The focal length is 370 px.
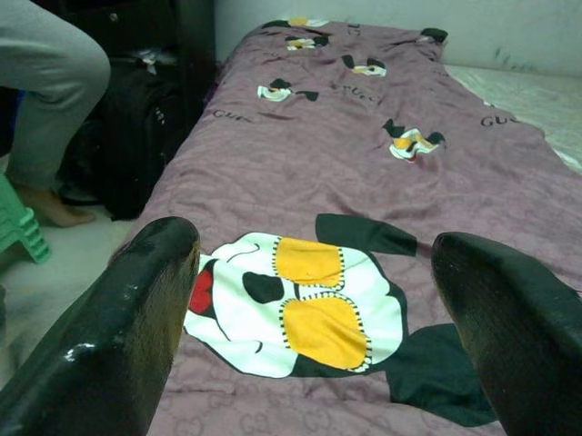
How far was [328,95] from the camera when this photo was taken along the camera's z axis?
30.56 inches

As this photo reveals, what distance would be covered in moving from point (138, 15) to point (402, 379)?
99.3cm

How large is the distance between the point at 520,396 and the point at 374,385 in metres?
0.20

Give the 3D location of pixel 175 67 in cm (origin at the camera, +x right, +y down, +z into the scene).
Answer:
(-30.9, -39.1, 98.8)

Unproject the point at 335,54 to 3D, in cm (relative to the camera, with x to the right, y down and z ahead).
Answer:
(11.7, -43.9, 101.8)

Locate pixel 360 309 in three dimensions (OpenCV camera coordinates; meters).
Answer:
(0.055, 0.077, 0.303)

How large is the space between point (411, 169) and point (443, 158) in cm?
7.1

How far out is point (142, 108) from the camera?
870 millimetres

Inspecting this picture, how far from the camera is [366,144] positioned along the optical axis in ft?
1.99

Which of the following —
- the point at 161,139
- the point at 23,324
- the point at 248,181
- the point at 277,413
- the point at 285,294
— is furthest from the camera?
the point at 161,139

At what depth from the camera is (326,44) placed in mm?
1091

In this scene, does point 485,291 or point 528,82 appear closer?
point 485,291

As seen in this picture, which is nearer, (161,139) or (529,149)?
(529,149)

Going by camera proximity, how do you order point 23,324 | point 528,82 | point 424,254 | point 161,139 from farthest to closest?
point 528,82 → point 161,139 → point 23,324 → point 424,254

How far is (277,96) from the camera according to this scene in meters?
0.76

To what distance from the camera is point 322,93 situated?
789 mm

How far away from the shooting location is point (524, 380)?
65 mm

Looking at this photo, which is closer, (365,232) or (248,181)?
(365,232)

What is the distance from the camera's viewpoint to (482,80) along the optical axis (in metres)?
1.14

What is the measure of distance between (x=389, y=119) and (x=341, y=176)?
0.816ft

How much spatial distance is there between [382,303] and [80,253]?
2.798 ft

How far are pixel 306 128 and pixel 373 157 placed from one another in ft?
0.44

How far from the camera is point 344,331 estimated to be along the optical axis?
0.28m
